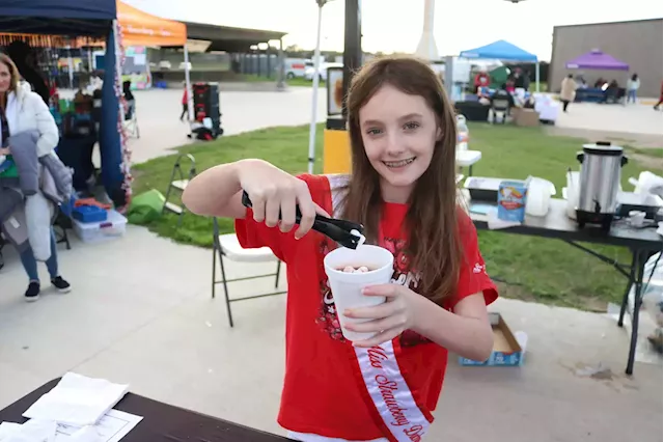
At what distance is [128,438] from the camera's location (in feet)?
4.10

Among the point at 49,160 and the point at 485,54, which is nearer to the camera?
the point at 49,160

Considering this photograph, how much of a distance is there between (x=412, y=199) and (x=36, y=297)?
4112 mm

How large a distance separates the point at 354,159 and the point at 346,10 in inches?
166

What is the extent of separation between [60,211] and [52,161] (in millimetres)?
1818

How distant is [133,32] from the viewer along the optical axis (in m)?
9.25

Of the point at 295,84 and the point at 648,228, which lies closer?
the point at 648,228

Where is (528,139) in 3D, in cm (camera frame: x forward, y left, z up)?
(1387, -505, 209)

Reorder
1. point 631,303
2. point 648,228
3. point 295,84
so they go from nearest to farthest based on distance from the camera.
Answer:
point 648,228 < point 631,303 < point 295,84

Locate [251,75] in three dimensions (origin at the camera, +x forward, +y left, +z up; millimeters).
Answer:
(45406, 6767, 12268)

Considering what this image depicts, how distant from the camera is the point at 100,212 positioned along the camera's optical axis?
596 centimetres

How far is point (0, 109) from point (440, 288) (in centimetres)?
442

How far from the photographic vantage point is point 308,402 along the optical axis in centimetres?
140

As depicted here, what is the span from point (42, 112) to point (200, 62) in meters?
39.0

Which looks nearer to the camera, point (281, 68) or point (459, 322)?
point (459, 322)

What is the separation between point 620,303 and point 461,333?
3953 mm

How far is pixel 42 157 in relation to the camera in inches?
177

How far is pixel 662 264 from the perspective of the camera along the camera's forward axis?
367 cm

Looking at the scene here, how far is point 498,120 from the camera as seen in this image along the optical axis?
17266 millimetres

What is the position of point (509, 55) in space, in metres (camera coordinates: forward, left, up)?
(16.89, -5.57, 5.18)

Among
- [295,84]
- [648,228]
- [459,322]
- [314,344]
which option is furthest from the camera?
[295,84]

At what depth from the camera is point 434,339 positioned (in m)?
1.16

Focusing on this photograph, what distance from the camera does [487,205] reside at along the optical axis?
12.3 feet
